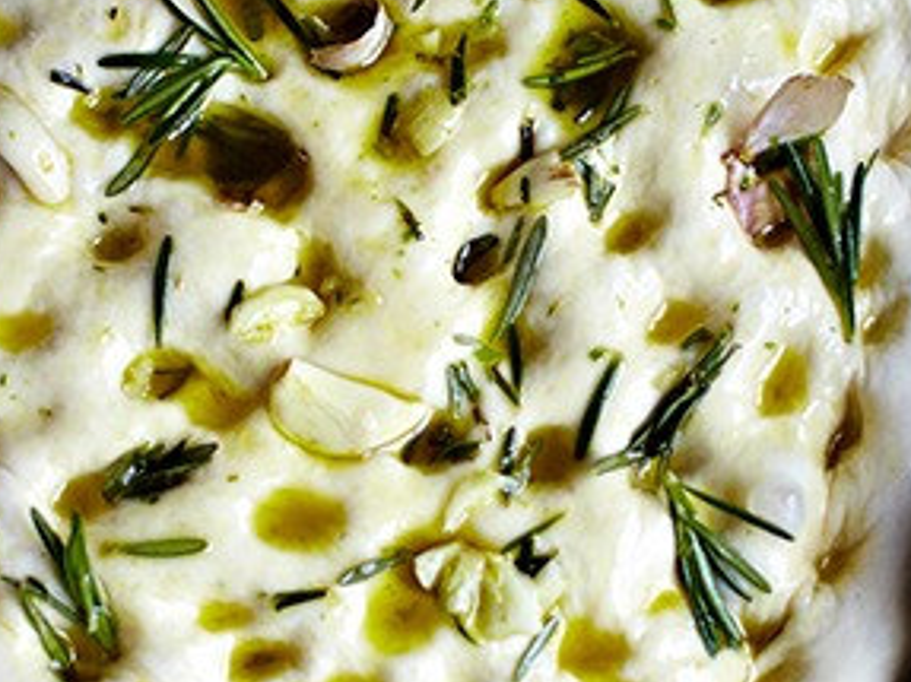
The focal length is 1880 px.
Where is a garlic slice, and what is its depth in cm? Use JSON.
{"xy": [772, 128], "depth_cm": 35.6}
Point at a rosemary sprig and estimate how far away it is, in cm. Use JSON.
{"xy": [179, 77], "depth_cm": 35.8}
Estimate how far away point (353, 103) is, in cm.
36.1
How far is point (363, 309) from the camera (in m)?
0.353
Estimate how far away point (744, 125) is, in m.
0.357
